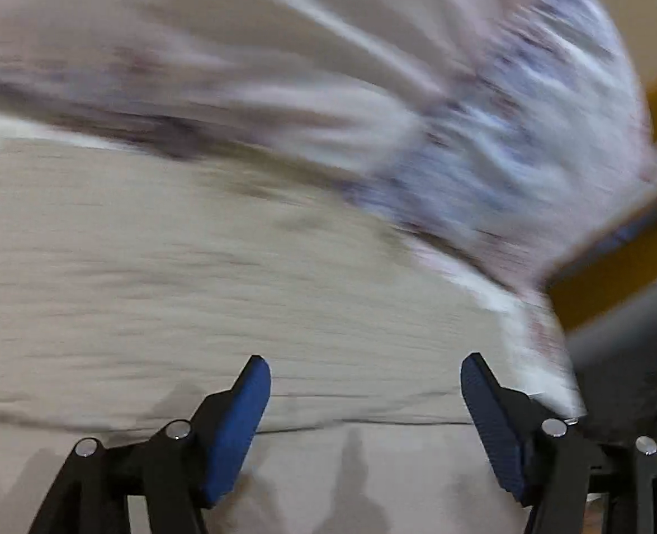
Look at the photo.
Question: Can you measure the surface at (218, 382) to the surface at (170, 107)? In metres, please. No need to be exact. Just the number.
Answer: 0.16

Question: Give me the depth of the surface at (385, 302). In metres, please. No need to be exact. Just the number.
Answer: 0.28

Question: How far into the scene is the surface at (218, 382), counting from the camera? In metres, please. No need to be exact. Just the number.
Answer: 0.16

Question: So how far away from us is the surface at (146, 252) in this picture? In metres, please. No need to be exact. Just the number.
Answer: 0.17

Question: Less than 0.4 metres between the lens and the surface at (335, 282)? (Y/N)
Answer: Y.

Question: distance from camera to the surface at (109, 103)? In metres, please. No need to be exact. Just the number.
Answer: 0.16

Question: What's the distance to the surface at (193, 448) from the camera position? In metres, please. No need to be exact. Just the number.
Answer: 0.07

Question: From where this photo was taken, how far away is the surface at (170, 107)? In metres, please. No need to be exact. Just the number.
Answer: 0.18

